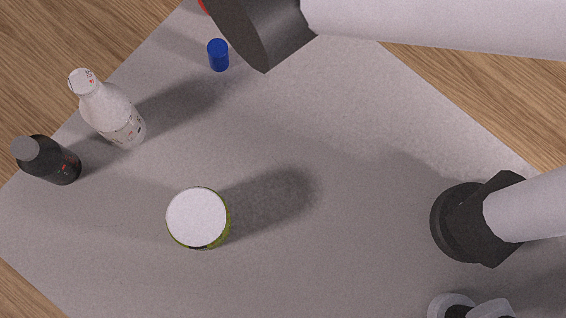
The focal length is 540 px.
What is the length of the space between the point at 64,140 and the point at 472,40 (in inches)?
26.47

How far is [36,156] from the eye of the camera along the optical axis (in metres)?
0.671

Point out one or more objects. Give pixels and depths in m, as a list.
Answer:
- cylinder [218,54]: 0.786 m
- jar [198,219]: 0.654 m
- bottle [46,159]: 0.685 m

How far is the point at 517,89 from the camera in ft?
5.378

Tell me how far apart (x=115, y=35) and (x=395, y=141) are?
1042mm

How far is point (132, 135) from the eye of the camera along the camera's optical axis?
0.765 meters

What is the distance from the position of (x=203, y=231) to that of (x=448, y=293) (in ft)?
1.247

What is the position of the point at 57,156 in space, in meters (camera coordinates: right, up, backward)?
(-0.291, 0.004, -0.701)

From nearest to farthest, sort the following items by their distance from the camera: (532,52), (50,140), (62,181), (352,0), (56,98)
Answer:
(532,52) < (352,0) < (50,140) < (62,181) < (56,98)

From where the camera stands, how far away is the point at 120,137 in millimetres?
742

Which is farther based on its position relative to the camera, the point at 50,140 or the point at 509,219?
the point at 50,140

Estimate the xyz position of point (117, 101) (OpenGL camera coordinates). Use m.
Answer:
(-0.203, 0.070, -0.665)

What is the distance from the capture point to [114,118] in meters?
0.673

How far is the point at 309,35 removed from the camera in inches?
14.16

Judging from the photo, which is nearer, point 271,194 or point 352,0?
point 352,0

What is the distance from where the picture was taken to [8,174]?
4.874 feet

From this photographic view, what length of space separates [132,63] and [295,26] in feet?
1.822

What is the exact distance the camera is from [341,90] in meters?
0.856
